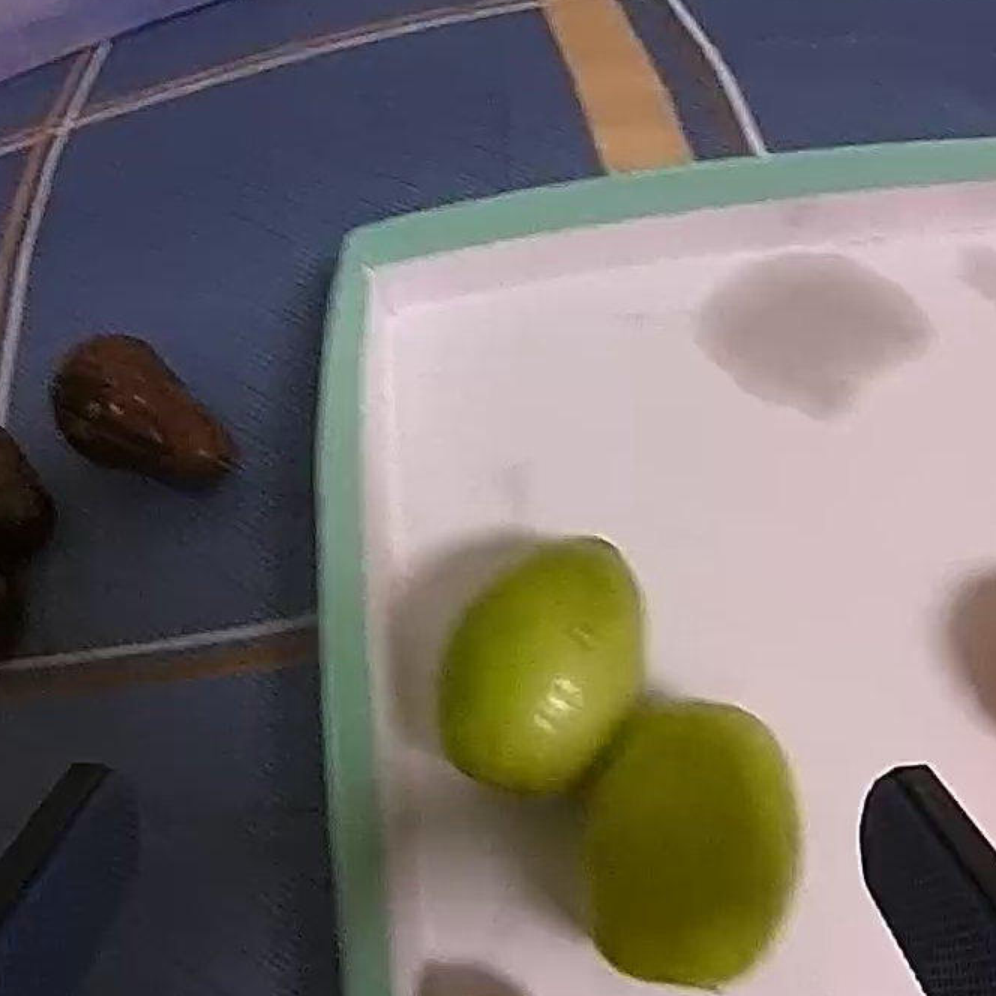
the green fruit at 543,662 grasp width: 3 centimeters
estimated 3D distance, the white tray at 860,404 to the green fruit at 543,662: 11 centimeters
range to the white tray: 21 centimeters
